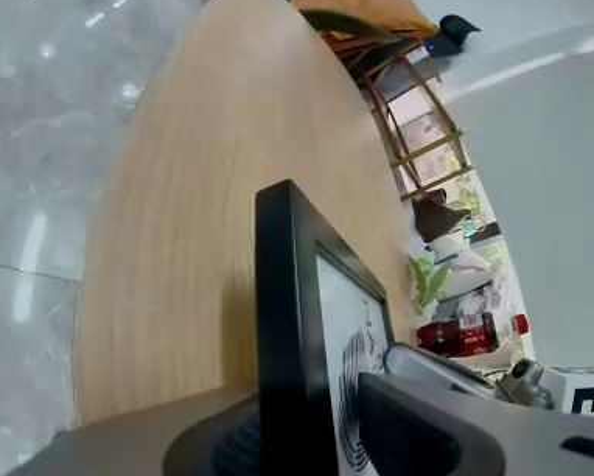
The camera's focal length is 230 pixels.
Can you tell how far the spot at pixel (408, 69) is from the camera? 90.4 centimeters.
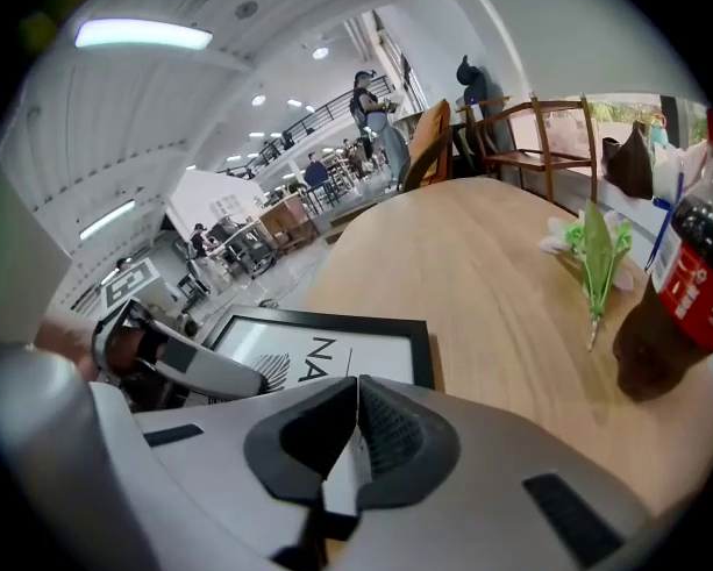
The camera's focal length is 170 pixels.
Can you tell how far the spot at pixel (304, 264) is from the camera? 207.6 centimeters.
